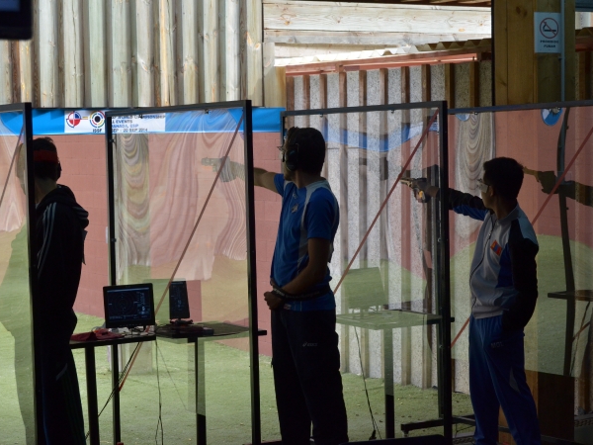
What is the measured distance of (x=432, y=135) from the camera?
15.3ft

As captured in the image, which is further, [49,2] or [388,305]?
[49,2]

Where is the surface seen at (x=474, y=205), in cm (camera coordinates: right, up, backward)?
(87, 8, -492)

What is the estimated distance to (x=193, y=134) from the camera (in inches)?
184

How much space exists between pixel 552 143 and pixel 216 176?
1609mm

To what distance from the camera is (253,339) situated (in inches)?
176

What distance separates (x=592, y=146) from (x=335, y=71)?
268cm

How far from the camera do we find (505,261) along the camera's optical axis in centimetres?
433

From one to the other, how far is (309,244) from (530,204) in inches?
57.3

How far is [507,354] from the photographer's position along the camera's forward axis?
14.4ft

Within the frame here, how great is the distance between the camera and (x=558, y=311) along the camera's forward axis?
4.88 metres

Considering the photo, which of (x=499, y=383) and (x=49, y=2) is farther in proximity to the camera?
(x=49, y=2)

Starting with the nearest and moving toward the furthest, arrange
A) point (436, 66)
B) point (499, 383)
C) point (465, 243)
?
point (499, 383)
point (465, 243)
point (436, 66)

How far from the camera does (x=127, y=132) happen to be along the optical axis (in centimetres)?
504

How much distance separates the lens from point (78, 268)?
4.26 metres

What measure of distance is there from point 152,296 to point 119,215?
0.62m

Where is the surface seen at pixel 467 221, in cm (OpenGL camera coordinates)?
(91, 1, -538)

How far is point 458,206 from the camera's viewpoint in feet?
16.3

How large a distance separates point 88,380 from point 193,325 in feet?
1.77

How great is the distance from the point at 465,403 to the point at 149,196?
256cm

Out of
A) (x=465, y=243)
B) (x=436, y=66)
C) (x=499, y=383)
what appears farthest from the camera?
(x=436, y=66)

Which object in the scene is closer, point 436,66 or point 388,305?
point 388,305

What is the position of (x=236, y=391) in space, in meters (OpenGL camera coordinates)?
(-0.29, -0.81, -4.84)
